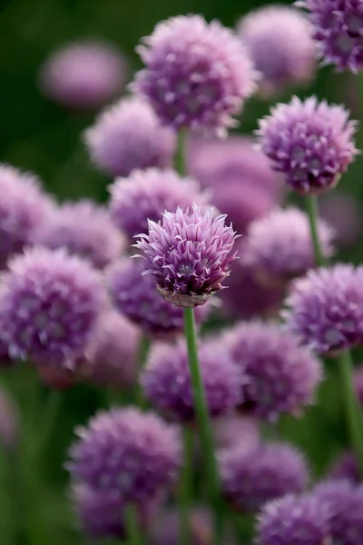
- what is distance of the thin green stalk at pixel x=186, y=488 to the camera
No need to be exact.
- approximately 18 in
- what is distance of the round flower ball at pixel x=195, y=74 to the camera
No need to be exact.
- approximately 18 in
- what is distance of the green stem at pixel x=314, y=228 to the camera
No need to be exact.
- approximately 17 in
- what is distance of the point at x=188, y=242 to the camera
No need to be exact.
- approximately 14 in
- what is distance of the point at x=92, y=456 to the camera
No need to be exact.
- approximately 17 in
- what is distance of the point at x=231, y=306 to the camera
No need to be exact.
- approximately 20 in
